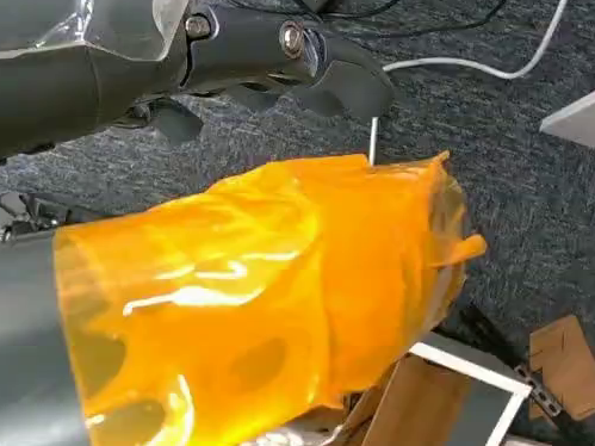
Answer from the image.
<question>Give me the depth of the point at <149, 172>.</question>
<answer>The depth is 63.1cm.</answer>
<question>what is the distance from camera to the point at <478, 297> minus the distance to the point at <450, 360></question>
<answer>About 10.1cm.</answer>
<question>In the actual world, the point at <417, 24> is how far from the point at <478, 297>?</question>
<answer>34.7cm or so.</answer>
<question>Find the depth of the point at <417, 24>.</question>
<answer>63.5cm or so.</answer>
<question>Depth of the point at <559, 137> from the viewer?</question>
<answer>The point at <559, 137> sits about 66.0cm away.</answer>
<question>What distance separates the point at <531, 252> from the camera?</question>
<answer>Depth: 67.8cm.</answer>
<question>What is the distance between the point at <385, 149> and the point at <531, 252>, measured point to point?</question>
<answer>approx 22.8cm</answer>
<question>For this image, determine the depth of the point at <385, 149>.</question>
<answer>Somewhere near 64.8cm.</answer>
